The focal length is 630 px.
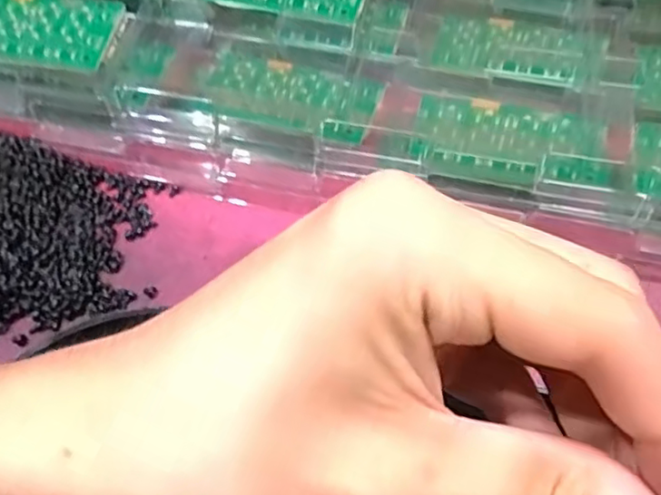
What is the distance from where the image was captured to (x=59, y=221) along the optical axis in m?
0.311

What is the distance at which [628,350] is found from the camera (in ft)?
0.339

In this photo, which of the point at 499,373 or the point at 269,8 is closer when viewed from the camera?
the point at 499,373

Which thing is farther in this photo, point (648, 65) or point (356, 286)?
point (648, 65)

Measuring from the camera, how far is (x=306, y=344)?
10.7 centimetres

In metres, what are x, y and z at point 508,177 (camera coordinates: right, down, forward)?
(0.087, -0.034, 0.307)

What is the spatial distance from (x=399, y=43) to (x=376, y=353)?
285 millimetres

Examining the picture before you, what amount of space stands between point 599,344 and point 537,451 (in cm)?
2.6

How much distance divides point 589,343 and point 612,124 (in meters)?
0.253

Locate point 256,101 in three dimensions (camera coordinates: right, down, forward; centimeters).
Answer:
(-3.9, -7.7, 33.2)

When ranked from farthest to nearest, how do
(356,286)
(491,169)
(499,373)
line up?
(491,169) > (499,373) > (356,286)

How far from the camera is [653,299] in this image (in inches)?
11.38

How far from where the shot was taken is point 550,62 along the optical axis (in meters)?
0.352

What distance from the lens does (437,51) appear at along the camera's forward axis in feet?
1.177

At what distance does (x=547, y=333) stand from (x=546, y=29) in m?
0.311

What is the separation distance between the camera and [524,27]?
1.213 ft

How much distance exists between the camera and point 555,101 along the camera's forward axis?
33.2cm

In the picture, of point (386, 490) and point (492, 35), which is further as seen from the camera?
point (492, 35)

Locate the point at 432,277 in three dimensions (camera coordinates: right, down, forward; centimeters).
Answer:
(1.7, 0.5, 10.3)

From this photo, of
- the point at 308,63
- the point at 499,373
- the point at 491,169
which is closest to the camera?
the point at 499,373

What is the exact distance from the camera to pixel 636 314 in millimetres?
104

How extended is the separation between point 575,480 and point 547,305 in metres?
0.035

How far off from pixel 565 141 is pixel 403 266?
24.1 centimetres
